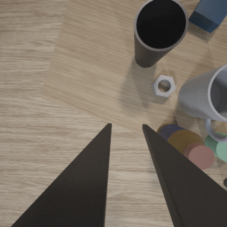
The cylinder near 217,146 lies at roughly 24.3 centimetres from the camera.
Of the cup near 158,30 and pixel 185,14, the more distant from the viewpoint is the cup near 158,30.
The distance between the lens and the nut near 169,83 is 26.6 centimetres.
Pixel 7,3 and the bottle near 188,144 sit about 44.9 centimetres from each other.
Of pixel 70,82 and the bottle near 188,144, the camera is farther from pixel 70,82.
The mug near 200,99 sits 19.8 centimetres from the camera.
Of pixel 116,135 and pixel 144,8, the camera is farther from pixel 116,135.
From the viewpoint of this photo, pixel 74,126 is 30.1 centimetres away.
